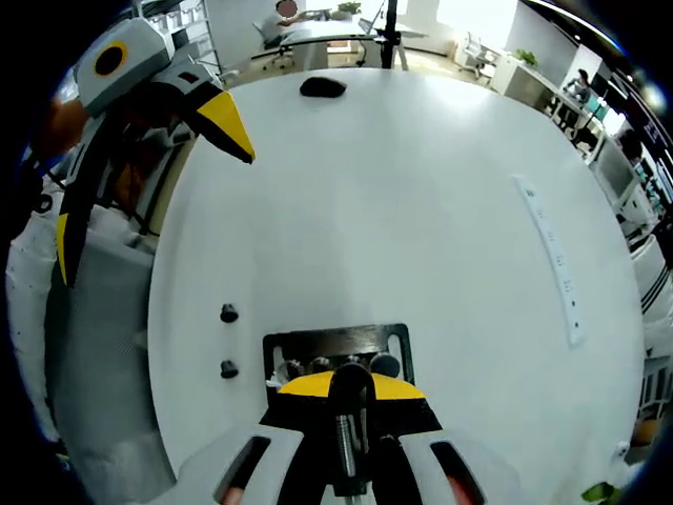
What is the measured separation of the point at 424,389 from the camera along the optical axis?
182 millimetres

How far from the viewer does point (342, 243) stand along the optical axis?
233 millimetres

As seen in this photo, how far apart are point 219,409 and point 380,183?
320mm

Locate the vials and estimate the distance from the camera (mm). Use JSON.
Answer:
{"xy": [293, 368], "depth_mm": 134}

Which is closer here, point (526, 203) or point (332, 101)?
point (526, 203)

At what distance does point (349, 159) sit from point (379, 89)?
0.260m

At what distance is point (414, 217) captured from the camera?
24.7 centimetres

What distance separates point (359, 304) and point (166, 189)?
1.763 meters

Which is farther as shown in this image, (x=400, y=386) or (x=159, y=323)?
(x=159, y=323)

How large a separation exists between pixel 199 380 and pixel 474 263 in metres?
0.334

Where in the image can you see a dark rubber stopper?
[352,379]

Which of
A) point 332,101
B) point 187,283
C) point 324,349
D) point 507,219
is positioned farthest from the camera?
point 332,101

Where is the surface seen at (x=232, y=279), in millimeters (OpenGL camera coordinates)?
(-123, -12, -218)

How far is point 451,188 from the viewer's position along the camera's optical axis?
26.5 cm

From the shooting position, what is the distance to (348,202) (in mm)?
252

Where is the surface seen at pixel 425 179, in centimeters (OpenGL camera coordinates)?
(10.5, 11.9, -26.9)

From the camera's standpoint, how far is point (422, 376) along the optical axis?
0.614ft

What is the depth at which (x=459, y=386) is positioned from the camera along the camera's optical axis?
0.597ft

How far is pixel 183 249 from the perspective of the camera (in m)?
0.230
